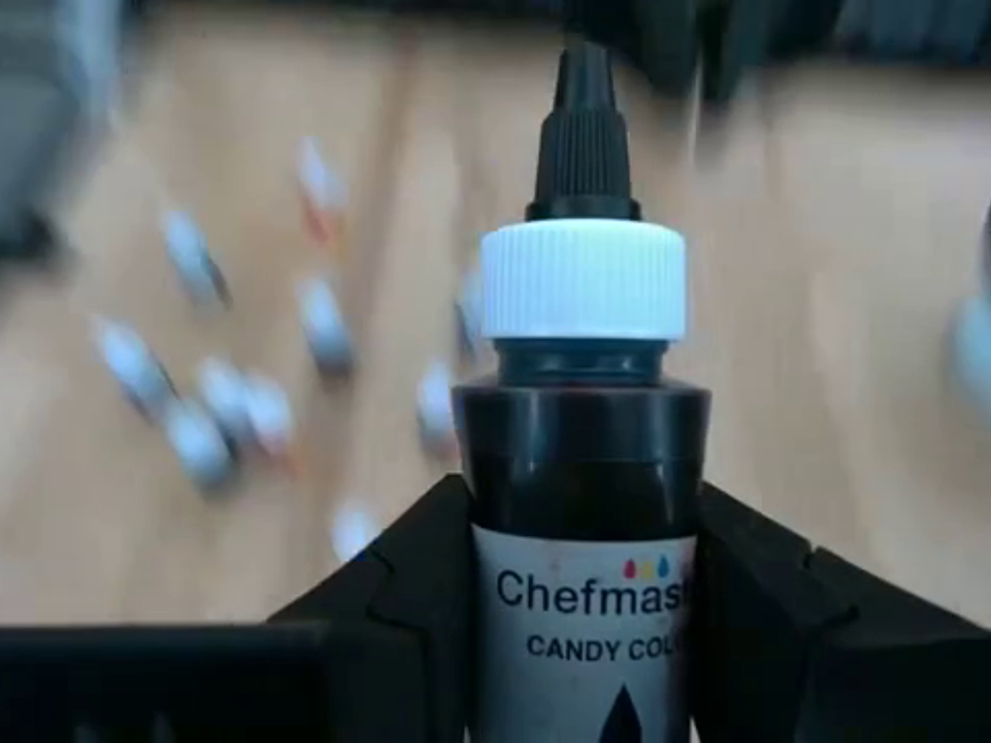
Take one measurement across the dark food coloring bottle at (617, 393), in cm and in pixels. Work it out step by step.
True size ≈ 3.2 cm
Opposite edges: (455, 393), (707, 393)
Size in pixels = 707 − 455 = 252 px
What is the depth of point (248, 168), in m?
0.399
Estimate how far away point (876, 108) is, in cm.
48.5
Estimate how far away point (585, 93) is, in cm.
9.2
